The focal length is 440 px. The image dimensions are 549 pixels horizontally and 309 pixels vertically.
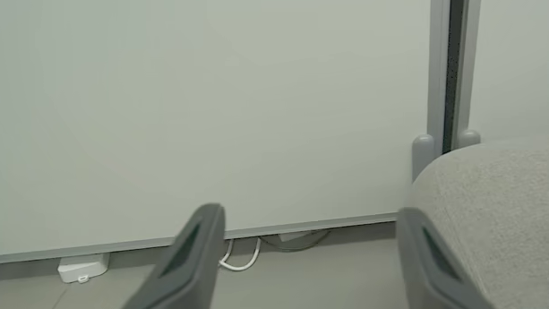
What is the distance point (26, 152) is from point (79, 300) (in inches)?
12.06

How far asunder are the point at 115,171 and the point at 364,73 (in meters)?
0.49

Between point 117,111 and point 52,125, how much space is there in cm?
12.2

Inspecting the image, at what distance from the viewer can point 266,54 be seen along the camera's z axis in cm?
72.5

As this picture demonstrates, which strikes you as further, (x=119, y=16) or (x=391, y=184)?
(x=391, y=184)

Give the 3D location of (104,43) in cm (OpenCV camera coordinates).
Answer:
(-26.7, -17.3, 73.0)

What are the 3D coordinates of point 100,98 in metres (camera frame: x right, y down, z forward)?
(-0.292, -0.092, 0.774)

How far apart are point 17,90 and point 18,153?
124mm

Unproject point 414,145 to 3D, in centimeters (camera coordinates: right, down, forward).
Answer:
(25.4, -1.7, 78.6)

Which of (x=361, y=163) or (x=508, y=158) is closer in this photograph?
(x=508, y=158)

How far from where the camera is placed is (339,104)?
75.7 cm

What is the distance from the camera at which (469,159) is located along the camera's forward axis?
1.528 ft

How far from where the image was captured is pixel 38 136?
31.92 inches

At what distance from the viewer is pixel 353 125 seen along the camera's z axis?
2.536 ft

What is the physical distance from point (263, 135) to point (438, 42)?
331 mm

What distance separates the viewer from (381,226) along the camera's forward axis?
950 mm

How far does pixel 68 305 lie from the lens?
877mm

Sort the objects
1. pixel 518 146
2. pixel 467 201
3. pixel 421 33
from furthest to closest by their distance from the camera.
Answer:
1. pixel 421 33
2. pixel 518 146
3. pixel 467 201

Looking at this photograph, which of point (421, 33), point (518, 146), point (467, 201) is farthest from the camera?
point (421, 33)

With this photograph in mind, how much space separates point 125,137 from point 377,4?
0.48m

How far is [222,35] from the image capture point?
0.72 metres

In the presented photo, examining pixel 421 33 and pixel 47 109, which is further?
pixel 47 109

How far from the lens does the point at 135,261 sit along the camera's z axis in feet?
3.21
